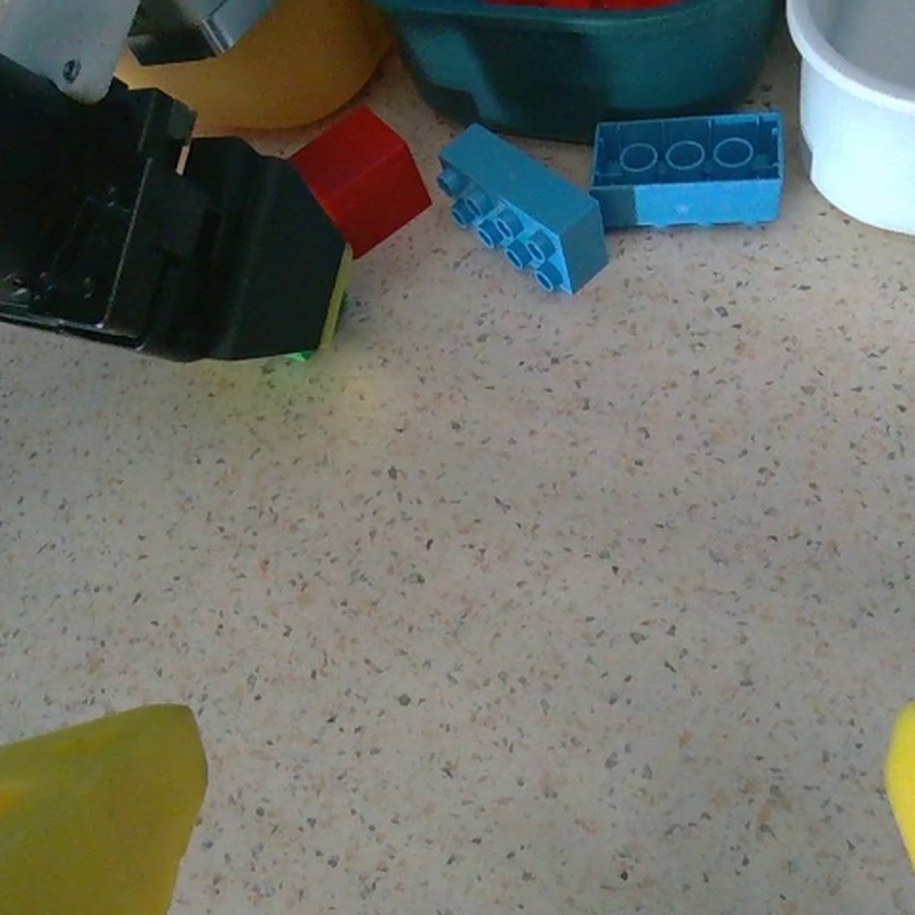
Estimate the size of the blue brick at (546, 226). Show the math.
True span: about 7.0 cm
Opposite edges: (445, 150), (602, 268)
Span in the image = sqrt((602 - 445)^2 + (268 - 150)^2) = 196 px
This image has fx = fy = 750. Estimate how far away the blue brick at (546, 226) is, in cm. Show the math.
Distance = focal length * true span / span in the image = 750 * 7.0 / 196 = 26.8 cm
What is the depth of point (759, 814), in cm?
19.0
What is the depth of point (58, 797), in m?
0.07
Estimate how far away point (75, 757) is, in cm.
7.5
